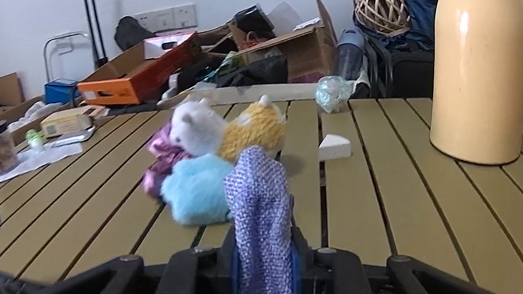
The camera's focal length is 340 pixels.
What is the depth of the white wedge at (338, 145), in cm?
43.7
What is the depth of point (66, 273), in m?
0.27
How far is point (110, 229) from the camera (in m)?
0.34
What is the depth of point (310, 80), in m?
0.84
